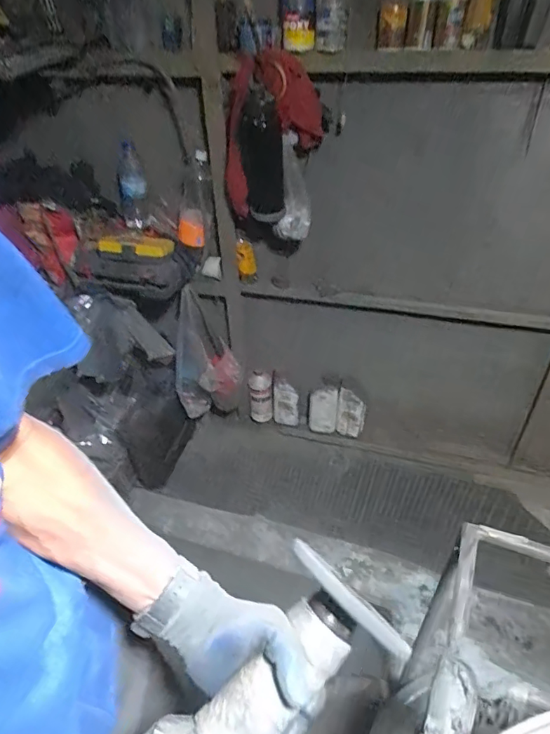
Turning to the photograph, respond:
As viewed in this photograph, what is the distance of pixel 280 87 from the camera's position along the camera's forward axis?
1.01m

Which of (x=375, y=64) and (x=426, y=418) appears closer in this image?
(x=375, y=64)

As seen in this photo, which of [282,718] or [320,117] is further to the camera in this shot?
[320,117]

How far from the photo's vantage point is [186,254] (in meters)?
1.31

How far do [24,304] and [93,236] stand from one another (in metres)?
1.02

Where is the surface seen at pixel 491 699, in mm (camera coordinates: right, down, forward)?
(222, 341, 493)

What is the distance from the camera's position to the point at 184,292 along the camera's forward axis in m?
1.41

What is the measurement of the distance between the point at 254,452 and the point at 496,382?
0.80 m

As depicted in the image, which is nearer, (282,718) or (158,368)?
(282,718)

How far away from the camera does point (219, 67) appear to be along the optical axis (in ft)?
3.52

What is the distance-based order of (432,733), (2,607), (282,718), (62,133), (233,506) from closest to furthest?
1. (2,607)
2. (282,718)
3. (432,733)
4. (62,133)
5. (233,506)

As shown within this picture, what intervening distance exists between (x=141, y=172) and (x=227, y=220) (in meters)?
0.27

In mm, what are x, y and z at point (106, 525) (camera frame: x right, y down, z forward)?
(-145, 136, 414)

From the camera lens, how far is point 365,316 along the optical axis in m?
1.38

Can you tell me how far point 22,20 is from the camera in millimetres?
973

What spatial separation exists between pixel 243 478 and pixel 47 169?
3.463ft

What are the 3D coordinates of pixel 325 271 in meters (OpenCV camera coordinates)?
(0.140, -0.264, 1.325)

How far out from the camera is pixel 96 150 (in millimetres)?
1258

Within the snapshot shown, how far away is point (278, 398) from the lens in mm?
1572

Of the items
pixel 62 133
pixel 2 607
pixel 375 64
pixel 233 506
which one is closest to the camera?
pixel 2 607

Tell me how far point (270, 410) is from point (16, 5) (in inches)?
46.77

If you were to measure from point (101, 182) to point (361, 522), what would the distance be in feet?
3.96

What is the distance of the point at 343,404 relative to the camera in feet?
4.98
